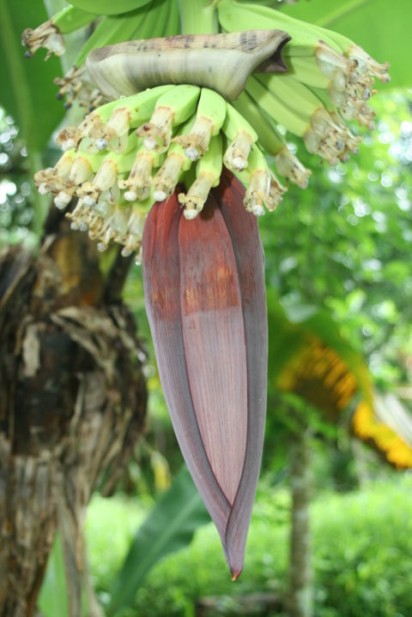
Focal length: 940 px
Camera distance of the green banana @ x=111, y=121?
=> approx. 65.4 centimetres
